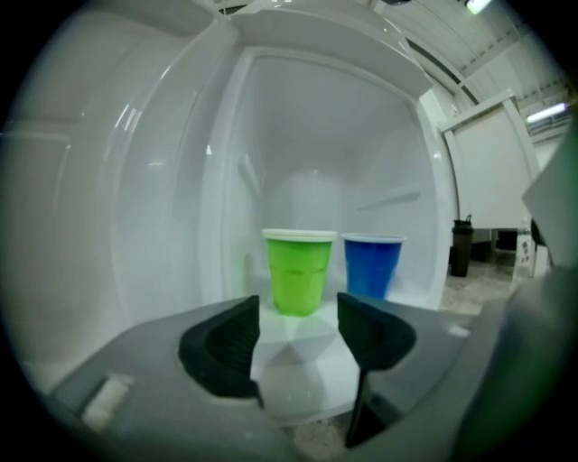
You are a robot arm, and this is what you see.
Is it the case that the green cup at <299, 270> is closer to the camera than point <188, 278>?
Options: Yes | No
No
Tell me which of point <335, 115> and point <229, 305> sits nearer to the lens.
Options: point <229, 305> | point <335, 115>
point <229, 305>
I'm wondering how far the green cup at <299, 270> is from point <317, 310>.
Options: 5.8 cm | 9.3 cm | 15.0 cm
5.8 cm
